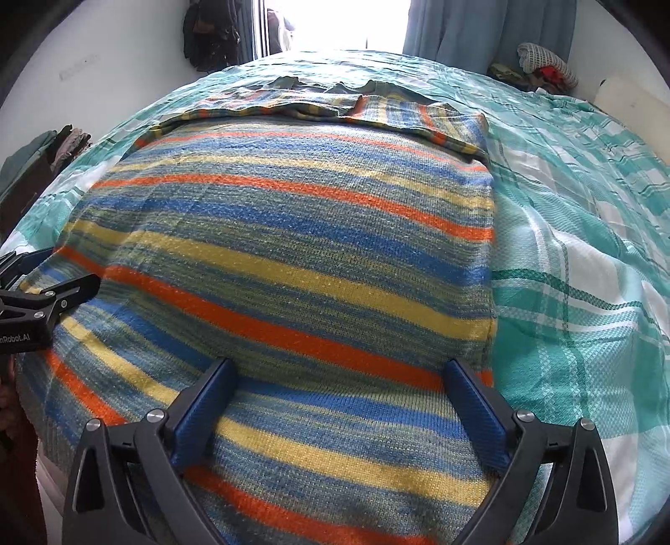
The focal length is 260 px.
1. Which is farther from the spot the photo was taken from, the spot at (385, 129) or the spot at (297, 247)?
Options: the spot at (385, 129) | the spot at (297, 247)
the spot at (385, 129)
2. Please report the distance between the lens and the spot at (320, 429).
Options: 82 millimetres | 176 millimetres
82 millimetres
3. From this vantage point, how far off is the spot at (302, 352)?
Options: 102 millimetres | 57 millimetres
102 millimetres
4. does the spot at (271, 484) sit further than 30 millimetres away from the lens
Options: Yes | No
Yes
5. Let me know the depth of the spot at (186, 393).
Options: 392 millimetres | 132 millimetres | 77 millimetres | 227 millimetres
77 millimetres
